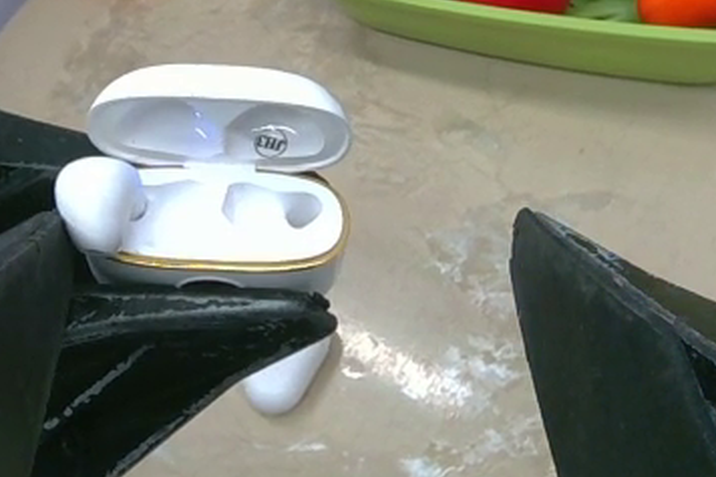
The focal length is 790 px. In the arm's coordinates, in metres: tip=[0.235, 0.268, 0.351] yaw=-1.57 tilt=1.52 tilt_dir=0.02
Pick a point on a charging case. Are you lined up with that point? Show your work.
Charging case: at (228, 143)
Going straight down, the gripper lands at: (303, 246)
Offset right in the picture ≈ -0.013 m
Offset up in the picture ≈ 0.021 m
Picture right, in the arm's axes = (cos(yaw), sin(yaw)) = (cos(-1.57), sin(-1.57)) = (0.001, -1.000)
Picture up, in the arm's axes = (-sin(yaw), cos(yaw)) = (1.000, 0.001)
Move = offset right * picture right + offset up * picture up = -0.013 * (0.001, -1.000) + 0.021 * (1.000, 0.001) = (0.021, 0.013) m
Target = tip + move = (0.235, 0.268) + (0.021, 0.013) = (0.256, 0.281) m
Length of the move = sqrt(0.021^2 + 0.013^2) = 0.025 m
Lined up (within 0.02 m)? 0.025 >= 0.02, so no
